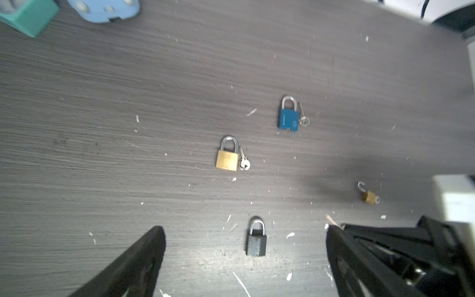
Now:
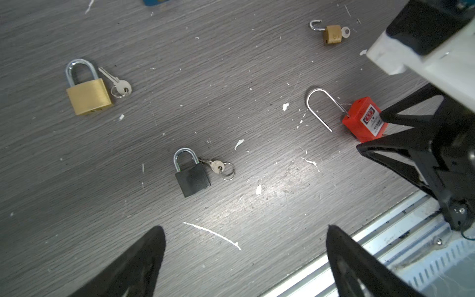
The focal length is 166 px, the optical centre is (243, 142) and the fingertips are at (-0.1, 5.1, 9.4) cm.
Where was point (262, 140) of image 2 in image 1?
[305, 241]
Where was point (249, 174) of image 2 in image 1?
[288, 261]
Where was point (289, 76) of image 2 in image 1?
[335, 208]
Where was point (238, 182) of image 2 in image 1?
[278, 262]
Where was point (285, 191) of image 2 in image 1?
[305, 288]
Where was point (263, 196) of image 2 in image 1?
[289, 283]
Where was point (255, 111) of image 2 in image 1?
[308, 219]
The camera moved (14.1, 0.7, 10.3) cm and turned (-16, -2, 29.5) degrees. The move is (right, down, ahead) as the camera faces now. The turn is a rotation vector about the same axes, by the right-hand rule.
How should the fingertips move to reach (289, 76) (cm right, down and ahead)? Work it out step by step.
Match in image 1: (335, 208)
Lens distortion: small
Without the rotation = (335, 208) rotated by (16, 2, -29.5) degrees = (349, 108)
Shift in x = 349 - 289 = 60 px
Pixels from centre = 349 - 243 = 106 px
Depth = (focal length · move right - pixels from centre · move ahead) / shift = (166 · 14.1 - 106 · 10.3) / 60 = (2340.6 - 1091.8) / 60 = 1248.8 / 60 = 20.8 cm
Right of the camera ≈ 5.6 cm
Down from the camera ≈ -7.6 cm
From the fingertips = (right, down, depth) - fingertips = (5.6, -7.6, 20.8) - (-0.1, 5.1, 9.4) = (5.7, -12.7, 11.4) cm
Between the fingers? no
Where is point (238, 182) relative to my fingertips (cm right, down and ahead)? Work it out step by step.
Match in image 1: (278, 262)
Lens distortion: small
Without the rotation = (278, 262) rotated by (16, 2, -29.5) degrees = (317, 176)
Shift in x = 317 - 238 = 79 px
Pixels from centre = 317 - 243 = 74 px
Depth = (focal length · move right - pixels from centre · move ahead) / shift = (166 · 14.1 - 74 · 10.3) / 79 = (2340.6 - 762.2) / 79 = 1578.4 / 79 = 20.0 cm
Right of the camera ≈ -0.7 cm
Down from the camera ≈ 4.6 cm
From the fingertips = (right, down, depth) - fingertips = (-0.7, 4.6, 20.0) - (-0.1, 5.1, 9.4) = (-0.6, -0.5, 10.6) cm
Between the fingers? no
